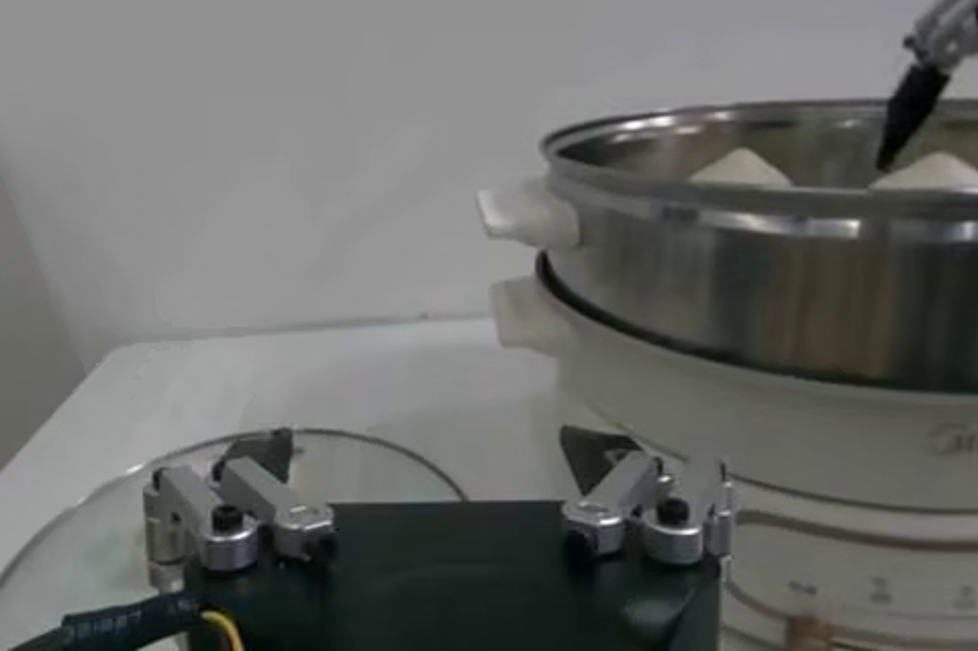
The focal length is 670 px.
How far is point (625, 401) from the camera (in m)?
0.319
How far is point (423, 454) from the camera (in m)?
0.482
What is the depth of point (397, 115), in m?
0.634
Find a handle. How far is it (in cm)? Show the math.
Location: (525, 217)
Edges: (480, 213), (576, 213)
Apparent size = 576 - 480 = 96 px
Physical size ~ 4.8 cm
Depth = focal length * physical size / apparent size = 670 * 4.8 / 96 = 33.5 cm
